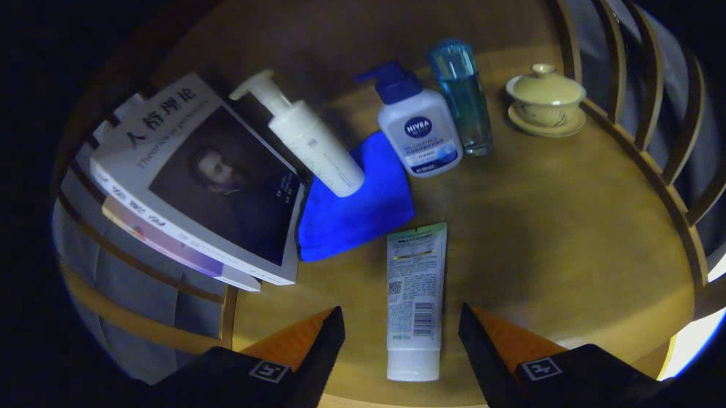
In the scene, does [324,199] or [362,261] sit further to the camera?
[324,199]

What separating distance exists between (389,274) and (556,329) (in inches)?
5.79

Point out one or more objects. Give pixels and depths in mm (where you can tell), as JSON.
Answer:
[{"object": "white pump bottle", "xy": [307, 139], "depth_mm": 207}, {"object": "countertop", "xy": [561, 238], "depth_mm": 139}, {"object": "blue cloth", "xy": [361, 209], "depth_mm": 236}, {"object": "tube", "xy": [414, 299], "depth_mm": 168}, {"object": "clear blue bottle", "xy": [463, 103]}, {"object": "railing", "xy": [653, 128]}]

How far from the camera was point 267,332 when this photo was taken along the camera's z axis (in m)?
0.231

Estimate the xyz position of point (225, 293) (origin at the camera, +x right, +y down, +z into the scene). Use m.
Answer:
(-0.207, 0.140, 0.284)

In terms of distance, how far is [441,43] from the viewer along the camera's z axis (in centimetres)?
13.5

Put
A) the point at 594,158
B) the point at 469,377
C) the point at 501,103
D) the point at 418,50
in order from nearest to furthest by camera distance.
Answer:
the point at 469,377, the point at 594,158, the point at 418,50, the point at 501,103

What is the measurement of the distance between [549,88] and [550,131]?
0.053m

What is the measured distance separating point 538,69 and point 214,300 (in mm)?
500

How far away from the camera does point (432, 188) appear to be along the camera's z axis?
233 mm

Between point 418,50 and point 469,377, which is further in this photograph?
point 418,50

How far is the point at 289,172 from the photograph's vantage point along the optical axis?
1.011ft

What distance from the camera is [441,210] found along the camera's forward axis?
21.3 centimetres

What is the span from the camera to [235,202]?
0.217m

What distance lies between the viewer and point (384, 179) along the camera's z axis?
0.806 ft

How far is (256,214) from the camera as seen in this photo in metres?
0.237

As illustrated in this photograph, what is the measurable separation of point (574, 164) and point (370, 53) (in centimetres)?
24.8

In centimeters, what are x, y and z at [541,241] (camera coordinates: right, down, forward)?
(13.8, 3.3, 14.7)
